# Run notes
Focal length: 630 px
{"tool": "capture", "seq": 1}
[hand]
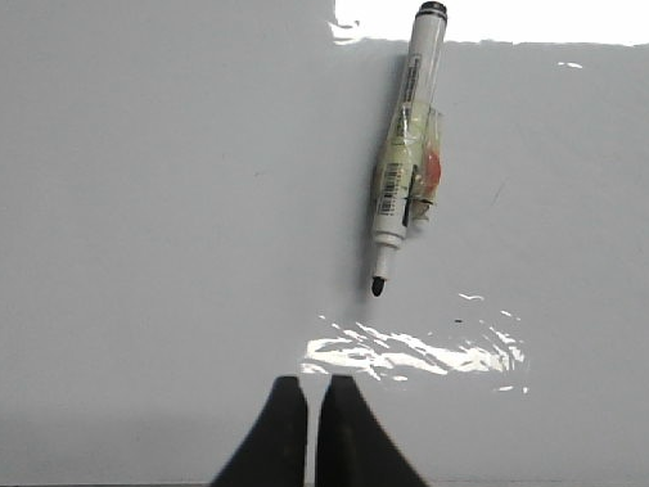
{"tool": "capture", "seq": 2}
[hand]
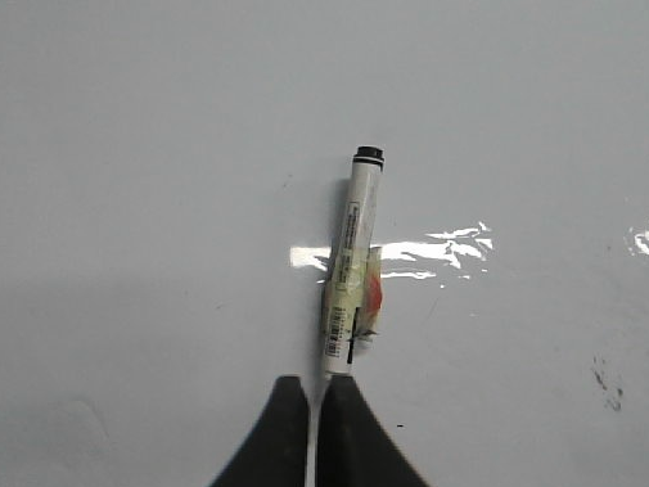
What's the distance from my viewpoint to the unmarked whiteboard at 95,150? Relative to the camera, the unmarked whiteboard at 95,150 sits at a depth of 12.7 inches.
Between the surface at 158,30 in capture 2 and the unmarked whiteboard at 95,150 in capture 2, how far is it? A straight line from the unmarked whiteboard at 95,150 in capture 2 to the surface at 158,30 in capture 2 would be 2.8 inches long.
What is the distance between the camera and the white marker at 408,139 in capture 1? The white marker at 408,139 in capture 1 lies at roughly 10.9 inches from the camera.
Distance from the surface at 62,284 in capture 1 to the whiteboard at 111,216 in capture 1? distance from the whiteboard at 111,216 in capture 1 to the surface at 62,284 in capture 1 is roughly 1.4 inches
